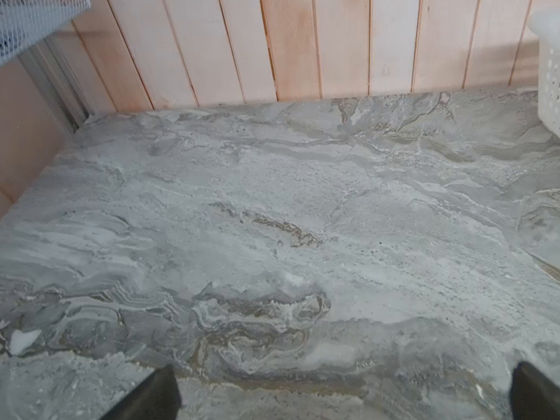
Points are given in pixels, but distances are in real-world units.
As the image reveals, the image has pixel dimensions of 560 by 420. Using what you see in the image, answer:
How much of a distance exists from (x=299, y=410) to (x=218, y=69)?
412 millimetres

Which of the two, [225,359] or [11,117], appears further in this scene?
[11,117]

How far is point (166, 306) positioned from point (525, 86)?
480 millimetres

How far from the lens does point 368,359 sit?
22.8 cm

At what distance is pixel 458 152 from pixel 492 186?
0.054 metres

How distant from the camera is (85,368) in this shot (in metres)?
0.270

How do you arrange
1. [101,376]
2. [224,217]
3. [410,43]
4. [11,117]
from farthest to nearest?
[11,117] > [410,43] > [224,217] > [101,376]

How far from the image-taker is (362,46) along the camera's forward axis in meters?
0.437

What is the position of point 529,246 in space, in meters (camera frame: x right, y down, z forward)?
(0.207, 0.029, 0.252)

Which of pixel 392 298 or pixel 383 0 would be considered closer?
pixel 392 298

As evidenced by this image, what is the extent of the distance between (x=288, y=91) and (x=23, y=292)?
353mm

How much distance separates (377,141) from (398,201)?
3.62 inches

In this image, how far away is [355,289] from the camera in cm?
26.3

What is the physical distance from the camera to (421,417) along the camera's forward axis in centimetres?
20.0

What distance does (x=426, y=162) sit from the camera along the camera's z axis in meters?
0.338

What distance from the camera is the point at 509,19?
0.388m

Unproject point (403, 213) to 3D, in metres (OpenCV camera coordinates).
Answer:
(0.114, 0.003, 0.301)

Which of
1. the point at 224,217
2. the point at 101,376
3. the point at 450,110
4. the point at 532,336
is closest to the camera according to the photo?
the point at 532,336

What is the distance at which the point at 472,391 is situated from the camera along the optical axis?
0.659 feet

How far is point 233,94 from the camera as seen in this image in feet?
1.662

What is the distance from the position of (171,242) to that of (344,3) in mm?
330

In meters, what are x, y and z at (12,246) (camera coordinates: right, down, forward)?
(-0.238, 0.029, 0.367)

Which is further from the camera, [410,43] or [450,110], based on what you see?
[410,43]
